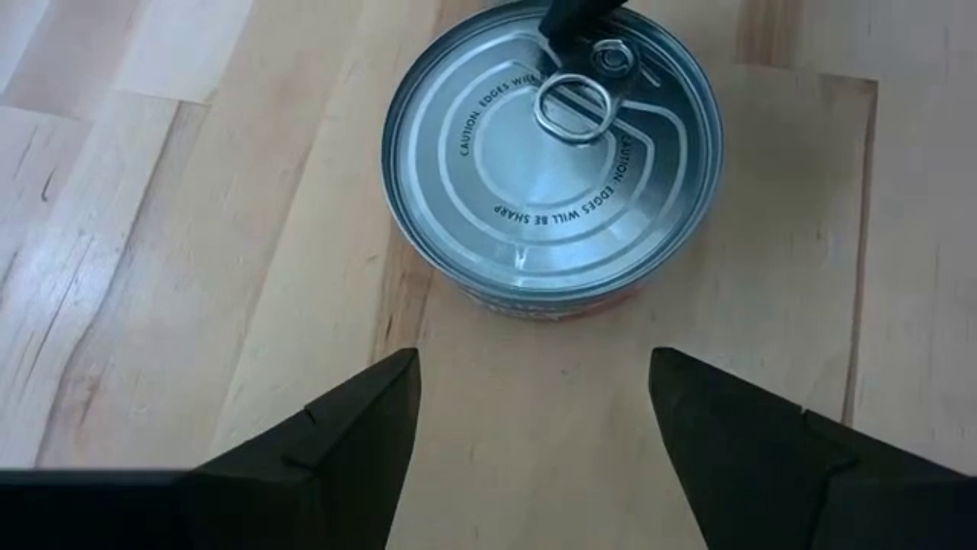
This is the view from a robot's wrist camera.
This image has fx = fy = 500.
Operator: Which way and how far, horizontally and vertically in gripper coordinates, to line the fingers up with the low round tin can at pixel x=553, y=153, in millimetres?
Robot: right: 5; up: 43
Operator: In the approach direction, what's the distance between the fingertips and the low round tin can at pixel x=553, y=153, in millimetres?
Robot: 28
